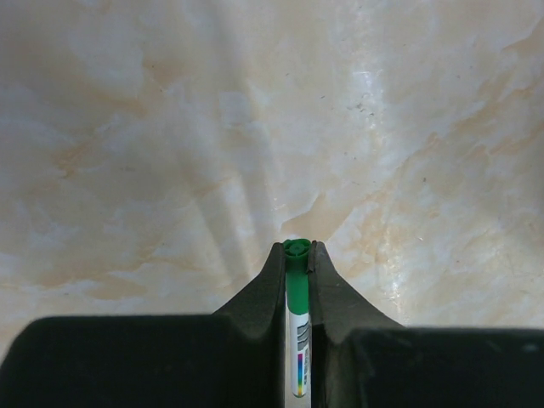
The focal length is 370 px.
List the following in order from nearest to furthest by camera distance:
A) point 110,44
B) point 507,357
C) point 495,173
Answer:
point 507,357
point 110,44
point 495,173

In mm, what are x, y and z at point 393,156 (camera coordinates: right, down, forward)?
(67, -26, 198)

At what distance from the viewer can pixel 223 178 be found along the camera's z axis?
0.595 ft

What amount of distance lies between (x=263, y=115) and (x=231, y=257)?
0.263 feet

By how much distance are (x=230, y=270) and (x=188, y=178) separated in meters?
0.061

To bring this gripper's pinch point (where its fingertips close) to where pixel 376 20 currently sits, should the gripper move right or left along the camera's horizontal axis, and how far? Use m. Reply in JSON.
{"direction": "right", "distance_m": 0.036}

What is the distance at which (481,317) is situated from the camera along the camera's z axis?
292mm

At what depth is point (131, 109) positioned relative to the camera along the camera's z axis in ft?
0.517

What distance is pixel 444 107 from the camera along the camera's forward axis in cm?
19.1

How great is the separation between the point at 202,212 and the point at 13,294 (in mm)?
98

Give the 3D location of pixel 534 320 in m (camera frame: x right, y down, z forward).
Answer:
(0.240, 0.106, 0.315)

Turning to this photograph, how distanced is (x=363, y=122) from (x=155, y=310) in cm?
15.2

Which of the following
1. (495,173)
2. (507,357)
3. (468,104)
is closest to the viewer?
(507,357)

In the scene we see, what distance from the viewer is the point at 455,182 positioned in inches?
8.54

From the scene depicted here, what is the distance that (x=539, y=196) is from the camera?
24.1cm

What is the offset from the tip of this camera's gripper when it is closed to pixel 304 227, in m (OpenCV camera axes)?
(0.007, -0.006, 0.058)

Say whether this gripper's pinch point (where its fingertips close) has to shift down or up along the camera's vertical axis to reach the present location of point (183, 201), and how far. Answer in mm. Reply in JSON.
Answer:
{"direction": "up", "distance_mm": 20}

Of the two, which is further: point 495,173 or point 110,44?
point 495,173

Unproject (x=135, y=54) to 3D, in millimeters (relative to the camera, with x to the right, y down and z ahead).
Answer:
(-54, -59, 149)

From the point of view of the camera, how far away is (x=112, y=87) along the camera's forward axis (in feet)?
0.500

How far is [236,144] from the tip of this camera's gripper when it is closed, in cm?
6.1

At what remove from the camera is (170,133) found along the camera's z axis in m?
0.166

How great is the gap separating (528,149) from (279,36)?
0.174 meters

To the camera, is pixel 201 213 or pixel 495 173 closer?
pixel 201 213

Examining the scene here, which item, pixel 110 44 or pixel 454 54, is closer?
pixel 110 44

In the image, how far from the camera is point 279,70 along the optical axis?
0.537 ft

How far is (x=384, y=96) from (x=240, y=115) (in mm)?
73
